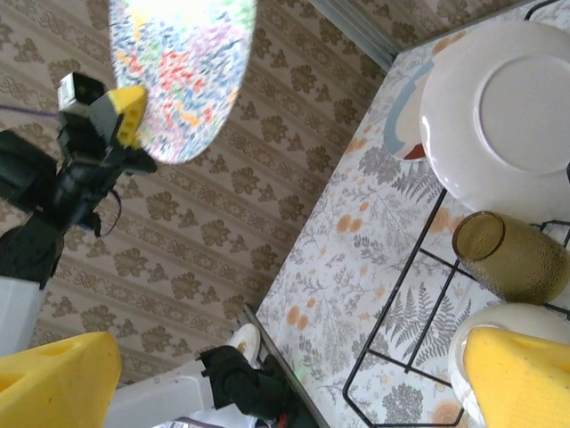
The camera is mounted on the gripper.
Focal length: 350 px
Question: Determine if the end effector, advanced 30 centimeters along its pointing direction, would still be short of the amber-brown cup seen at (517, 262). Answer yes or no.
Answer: no

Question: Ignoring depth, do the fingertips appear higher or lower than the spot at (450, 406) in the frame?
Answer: higher

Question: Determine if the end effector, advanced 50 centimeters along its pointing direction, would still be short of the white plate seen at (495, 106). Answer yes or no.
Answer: no

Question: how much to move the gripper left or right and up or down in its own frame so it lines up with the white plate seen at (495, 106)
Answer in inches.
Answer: right: 7.5 inches, then up: 1.1 inches

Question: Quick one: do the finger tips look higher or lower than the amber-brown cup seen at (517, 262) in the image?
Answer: lower

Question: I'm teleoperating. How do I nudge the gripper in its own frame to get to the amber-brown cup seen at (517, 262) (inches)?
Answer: right: 7.4 inches, then down: 3.3 inches, then forward: 6.6 inches

